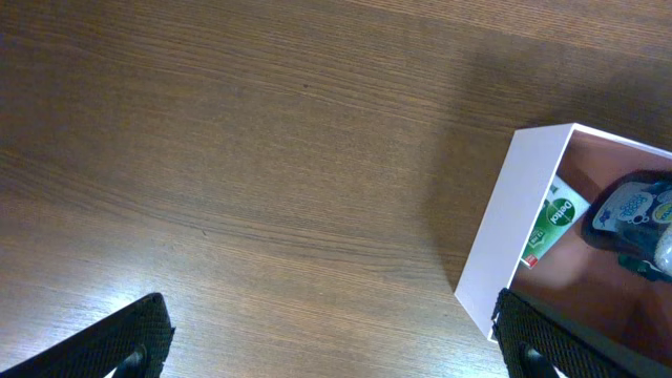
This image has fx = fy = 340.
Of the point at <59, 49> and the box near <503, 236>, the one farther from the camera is the point at <59, 49>.
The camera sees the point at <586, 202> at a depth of 33.1 cm.
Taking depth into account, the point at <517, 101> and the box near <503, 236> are 14.6 cm apart.
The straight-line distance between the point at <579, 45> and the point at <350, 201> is 28.4 cm.
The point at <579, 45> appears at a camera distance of 34.4 cm.
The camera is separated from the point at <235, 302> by 39.0 cm.
